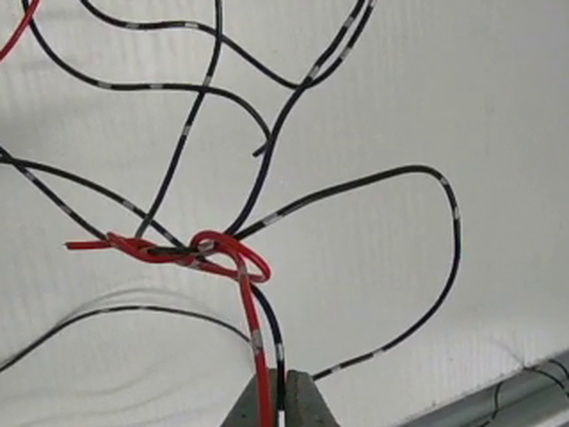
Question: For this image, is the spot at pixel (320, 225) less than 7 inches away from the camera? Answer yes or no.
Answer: no

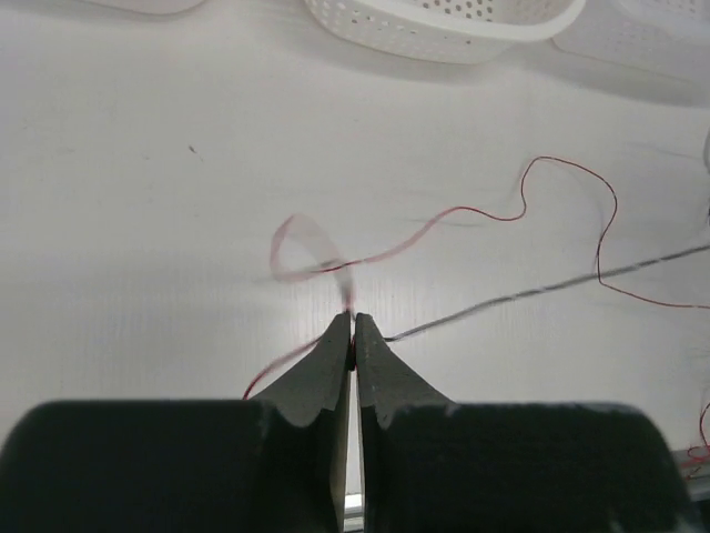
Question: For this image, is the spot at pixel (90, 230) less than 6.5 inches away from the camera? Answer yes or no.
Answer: no

